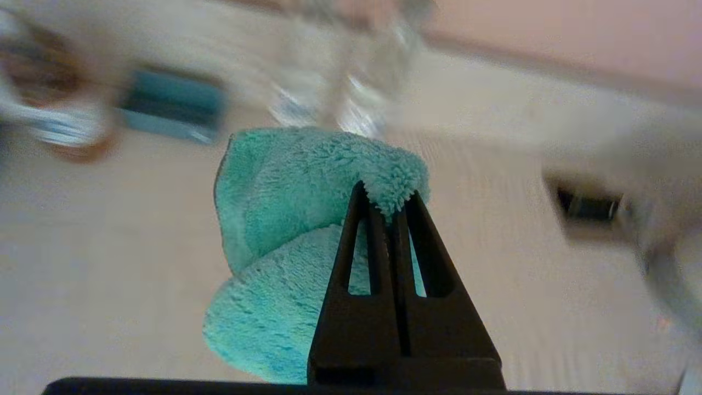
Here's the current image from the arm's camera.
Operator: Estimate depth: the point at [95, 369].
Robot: 32.0 centimeters
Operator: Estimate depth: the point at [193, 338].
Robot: 35.5 centimeters
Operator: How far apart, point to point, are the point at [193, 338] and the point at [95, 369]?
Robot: 8.3 centimeters
